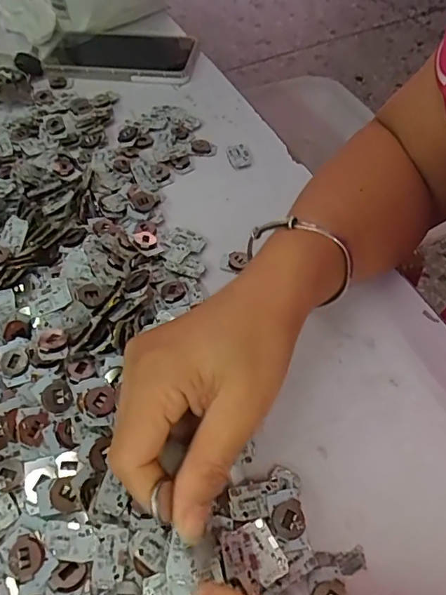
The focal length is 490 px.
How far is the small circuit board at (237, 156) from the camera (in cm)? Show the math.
Edges: (236, 144), (242, 169)
True size ≈ 2.4 cm
Size in pixels = √((242 - 236)² + (169 - 144)²) = 26 px
Distance = focal length · true size / size in pixels = 490 · 2.4 / 26 = 45.2 cm
